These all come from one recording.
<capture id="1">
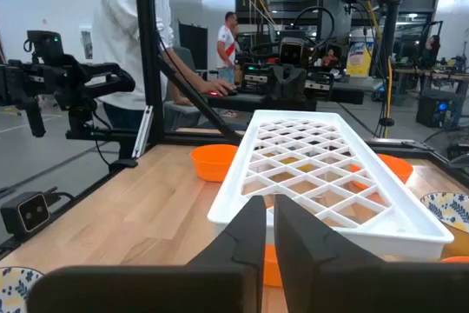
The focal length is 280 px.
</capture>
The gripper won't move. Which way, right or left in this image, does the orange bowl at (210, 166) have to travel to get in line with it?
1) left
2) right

2

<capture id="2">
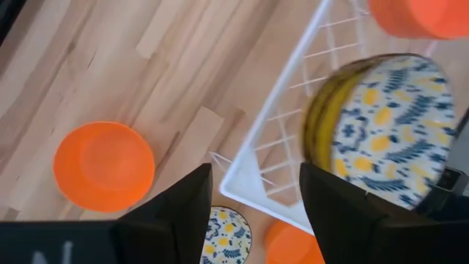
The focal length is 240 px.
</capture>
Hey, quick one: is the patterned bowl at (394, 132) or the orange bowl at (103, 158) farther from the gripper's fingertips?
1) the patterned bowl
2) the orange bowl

2

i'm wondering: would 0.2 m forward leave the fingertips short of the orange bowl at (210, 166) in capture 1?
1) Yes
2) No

1

